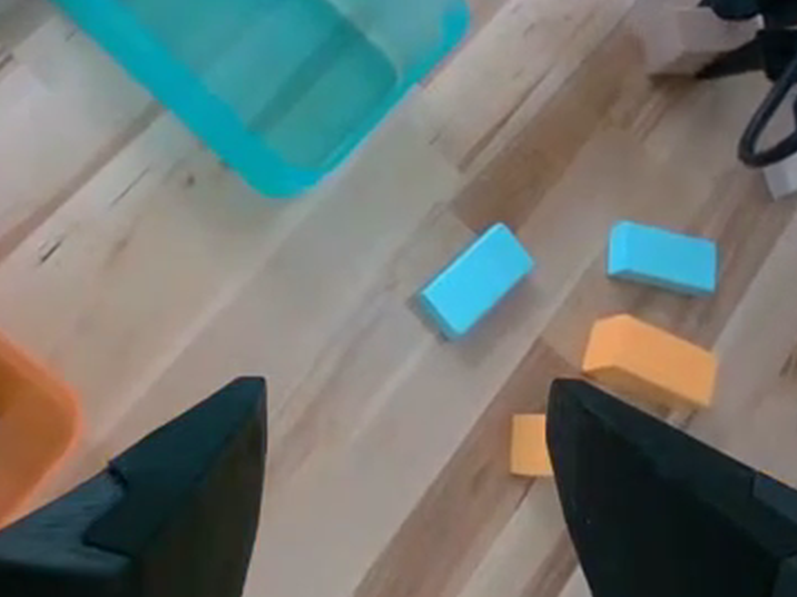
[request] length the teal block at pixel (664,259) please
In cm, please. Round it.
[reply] 6
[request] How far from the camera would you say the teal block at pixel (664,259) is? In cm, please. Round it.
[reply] 40
